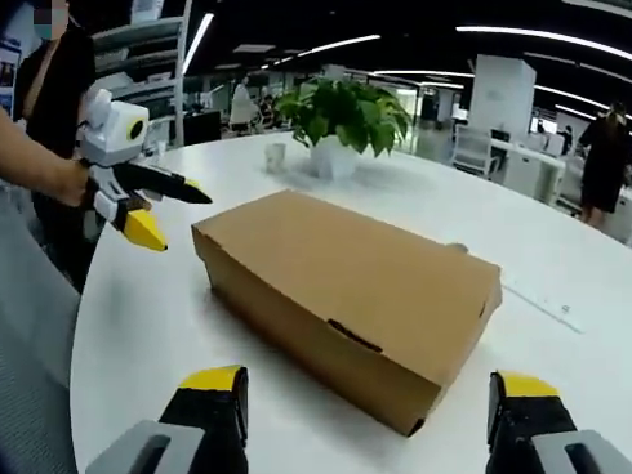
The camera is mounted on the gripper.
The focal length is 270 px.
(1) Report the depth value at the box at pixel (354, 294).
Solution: 191 millimetres
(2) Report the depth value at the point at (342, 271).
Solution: 216 millimetres
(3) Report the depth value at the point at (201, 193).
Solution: 328 millimetres
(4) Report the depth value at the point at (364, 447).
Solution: 160 millimetres
